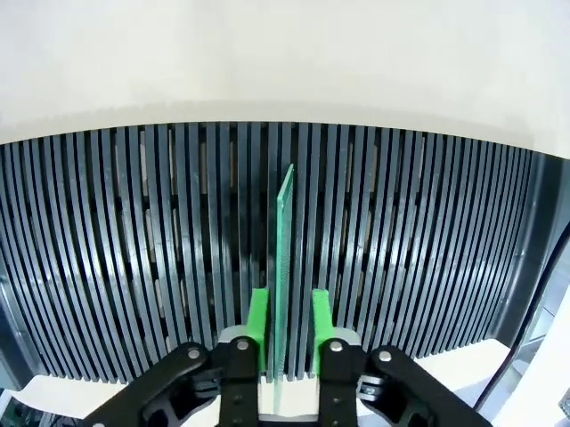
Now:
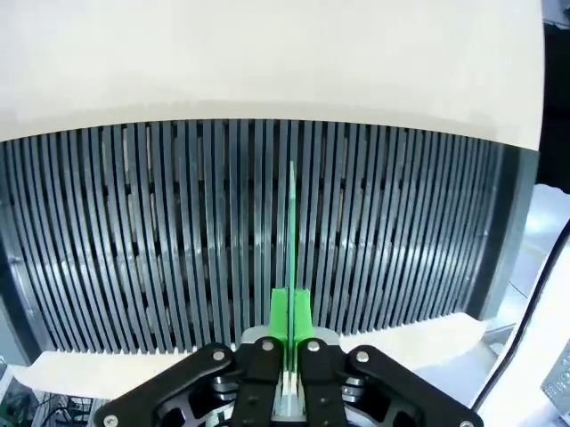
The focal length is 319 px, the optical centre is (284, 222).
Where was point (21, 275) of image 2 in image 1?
[8, 295]
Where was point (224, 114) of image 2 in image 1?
[228, 116]
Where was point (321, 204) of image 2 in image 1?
[346, 222]
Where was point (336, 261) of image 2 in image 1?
[362, 286]
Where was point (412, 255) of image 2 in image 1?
[446, 279]
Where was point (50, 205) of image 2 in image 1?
[33, 220]
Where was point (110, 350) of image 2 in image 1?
[106, 379]
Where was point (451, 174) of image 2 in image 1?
[490, 188]
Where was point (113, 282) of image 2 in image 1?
[105, 307]
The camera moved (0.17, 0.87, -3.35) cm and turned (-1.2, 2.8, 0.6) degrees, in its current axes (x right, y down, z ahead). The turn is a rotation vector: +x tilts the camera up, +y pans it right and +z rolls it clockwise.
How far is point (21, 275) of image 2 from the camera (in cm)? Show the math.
Match in image 1: (8, 295)
Lens distortion: too large to triangulate
Depth by eye ≈ 18.3 cm
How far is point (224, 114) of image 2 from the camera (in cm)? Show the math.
Match in image 1: (228, 116)
Lens distortion: too large to triangulate
Depth by eye ≈ 20.4 cm
